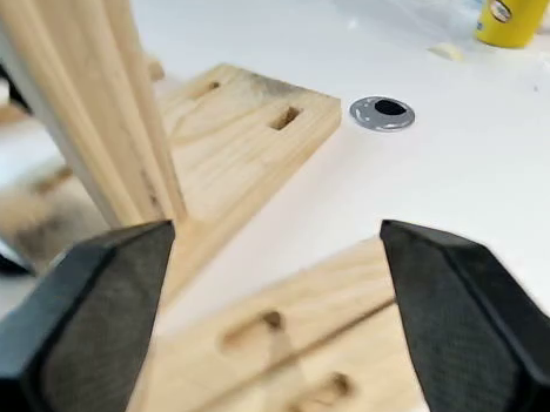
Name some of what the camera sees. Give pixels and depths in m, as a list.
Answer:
- standing leg [78,51]: 0.118 m

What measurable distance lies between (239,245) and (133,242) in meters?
0.147

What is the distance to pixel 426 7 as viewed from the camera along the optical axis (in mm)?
552

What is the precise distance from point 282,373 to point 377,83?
312 mm

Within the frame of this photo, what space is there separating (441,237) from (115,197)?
0.445 ft

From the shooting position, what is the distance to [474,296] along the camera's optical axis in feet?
0.202

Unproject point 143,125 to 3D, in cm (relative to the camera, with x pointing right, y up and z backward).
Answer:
(-5.7, 3.5, -15.6)

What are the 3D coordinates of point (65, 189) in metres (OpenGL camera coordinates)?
(-0.138, 0.011, -0.232)

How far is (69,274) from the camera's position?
0.207 ft

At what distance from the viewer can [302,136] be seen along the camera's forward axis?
27.3cm

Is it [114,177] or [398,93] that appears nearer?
[114,177]

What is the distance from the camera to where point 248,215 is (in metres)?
0.233

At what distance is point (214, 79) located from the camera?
336 mm

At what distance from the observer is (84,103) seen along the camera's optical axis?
12.8 cm

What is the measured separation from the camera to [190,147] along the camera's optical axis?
0.263 m

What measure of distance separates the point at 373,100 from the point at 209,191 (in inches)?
7.97

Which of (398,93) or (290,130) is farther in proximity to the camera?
(398,93)

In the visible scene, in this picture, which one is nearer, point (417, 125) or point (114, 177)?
point (114, 177)
